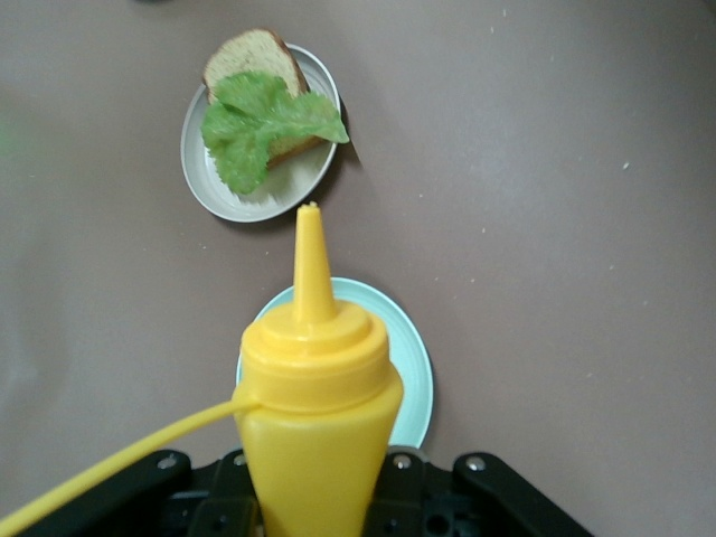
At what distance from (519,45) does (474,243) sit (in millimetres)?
191

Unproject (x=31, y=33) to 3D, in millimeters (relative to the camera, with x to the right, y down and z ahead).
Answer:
(-507, -366, 663)

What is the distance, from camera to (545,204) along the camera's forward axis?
1.232 feet

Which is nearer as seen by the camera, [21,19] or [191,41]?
[191,41]

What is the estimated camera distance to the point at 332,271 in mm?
438

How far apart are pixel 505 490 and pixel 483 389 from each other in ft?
0.939

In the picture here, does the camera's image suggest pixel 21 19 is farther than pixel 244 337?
Yes

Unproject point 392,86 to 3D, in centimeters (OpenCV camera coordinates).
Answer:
(3.2, -18.8, 44.1)

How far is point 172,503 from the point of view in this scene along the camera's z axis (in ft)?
0.346

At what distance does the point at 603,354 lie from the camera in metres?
0.346

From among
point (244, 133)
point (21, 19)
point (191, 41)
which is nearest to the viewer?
point (244, 133)

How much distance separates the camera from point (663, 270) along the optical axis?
1.110ft

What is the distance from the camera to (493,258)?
1.263 ft

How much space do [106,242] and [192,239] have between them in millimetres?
140

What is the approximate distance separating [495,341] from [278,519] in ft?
1.001

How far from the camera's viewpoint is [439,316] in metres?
0.395

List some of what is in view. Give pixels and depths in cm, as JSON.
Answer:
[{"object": "mint plate", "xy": [408, 357], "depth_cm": 39.0}, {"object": "yellow bottle", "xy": [316, 415], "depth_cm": 9.5}]

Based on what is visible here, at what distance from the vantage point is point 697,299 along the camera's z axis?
0.328 metres
